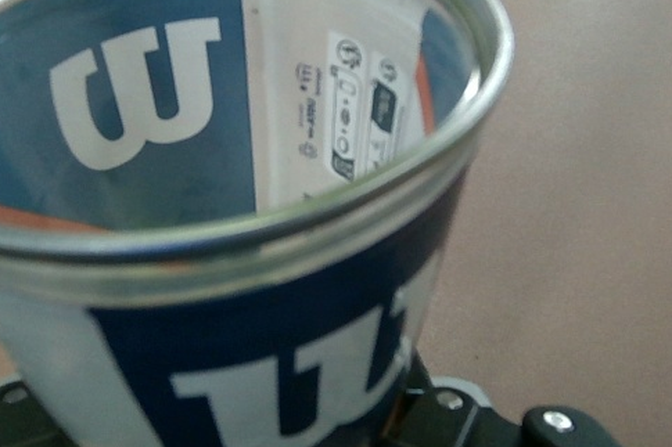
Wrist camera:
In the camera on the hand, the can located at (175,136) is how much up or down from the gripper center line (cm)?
6.9 cm up.
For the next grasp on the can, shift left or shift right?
Left.
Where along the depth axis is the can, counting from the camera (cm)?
14.9 cm.
